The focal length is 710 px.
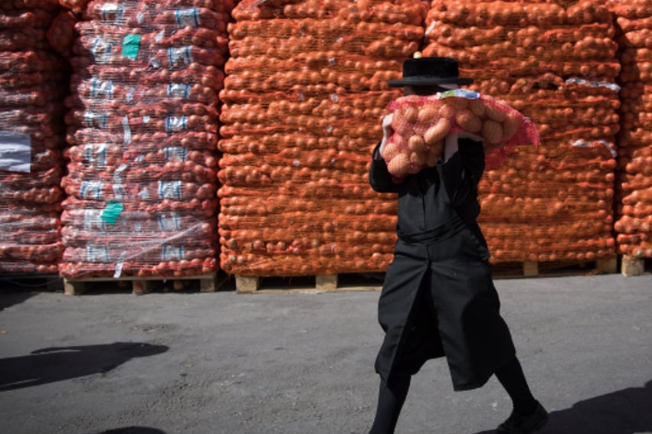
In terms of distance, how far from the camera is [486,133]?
337 cm

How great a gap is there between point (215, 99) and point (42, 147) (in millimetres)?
1643

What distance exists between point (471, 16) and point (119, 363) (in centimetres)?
392

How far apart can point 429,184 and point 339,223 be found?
2.85 meters

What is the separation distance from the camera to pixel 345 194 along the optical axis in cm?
620

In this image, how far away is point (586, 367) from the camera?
4.48 meters

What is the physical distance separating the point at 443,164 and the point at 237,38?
3549 millimetres

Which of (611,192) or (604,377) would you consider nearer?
(604,377)

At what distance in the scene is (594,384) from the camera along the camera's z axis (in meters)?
4.23

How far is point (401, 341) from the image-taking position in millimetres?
3364

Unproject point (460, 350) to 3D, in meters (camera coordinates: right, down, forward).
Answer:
(0.63, 0.63, 3.31)

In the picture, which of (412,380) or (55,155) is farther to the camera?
(55,155)

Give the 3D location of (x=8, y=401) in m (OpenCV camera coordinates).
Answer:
(-1.94, 1.13, 4.53)

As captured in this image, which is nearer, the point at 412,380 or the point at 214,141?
the point at 412,380

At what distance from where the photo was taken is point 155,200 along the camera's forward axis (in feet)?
20.9

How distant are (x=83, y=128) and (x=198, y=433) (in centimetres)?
355

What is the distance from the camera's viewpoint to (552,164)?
6.16 meters

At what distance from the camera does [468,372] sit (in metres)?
3.29

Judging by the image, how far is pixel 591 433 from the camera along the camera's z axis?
3659 millimetres

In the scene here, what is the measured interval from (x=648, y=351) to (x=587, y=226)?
1.79 meters

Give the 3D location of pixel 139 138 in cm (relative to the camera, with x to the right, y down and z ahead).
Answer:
(-165, -70, 636)
